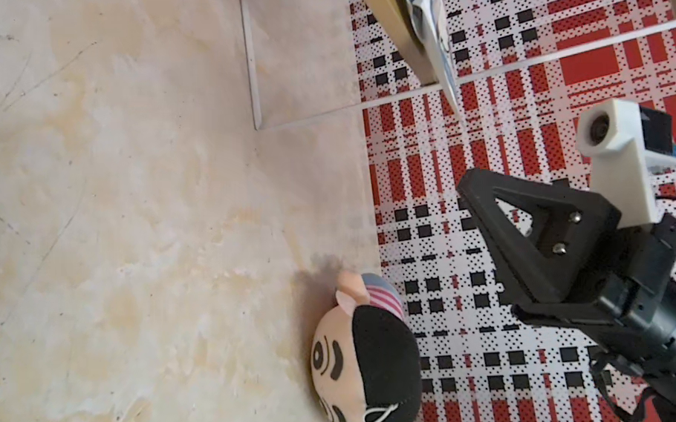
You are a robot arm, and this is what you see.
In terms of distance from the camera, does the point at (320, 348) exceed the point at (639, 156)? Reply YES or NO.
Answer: YES
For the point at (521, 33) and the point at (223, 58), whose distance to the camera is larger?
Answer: the point at (521, 33)
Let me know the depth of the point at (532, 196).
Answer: ~30.7 centimeters
